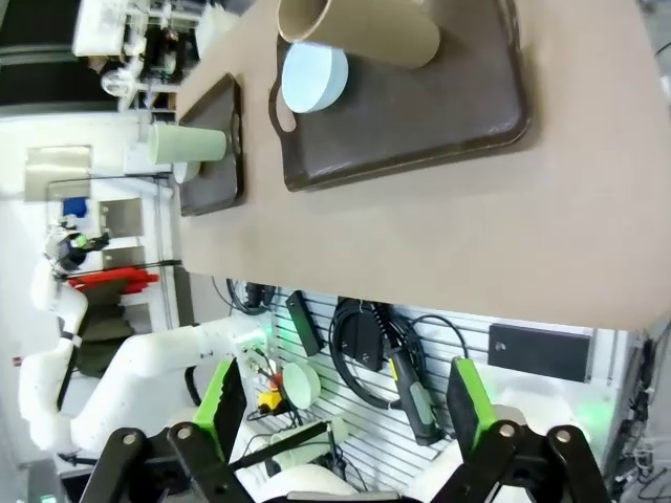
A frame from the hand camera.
Pick the farther one: the spot at <201, 44> or the spot at <202, 288>.
the spot at <202, 288>

is the spot at <536, 128> closer than 500 millimeters to the camera
(yes/no)
yes

Is the spot at <585, 145> nearer the camera than the spot at <90, 227> is? (yes/no)
yes

Estimate the camera's range to the spot at <480, 199>.
360 millimeters

Give the 3D distance separating the spot at <585, 145> and the spot at <480, 199>.
121 millimeters

Say the depth of the spot at <115, 478>.
69 millimeters

Next, the distance between the spot at <201, 44> and the spot at <115, 478>.
3014 millimeters

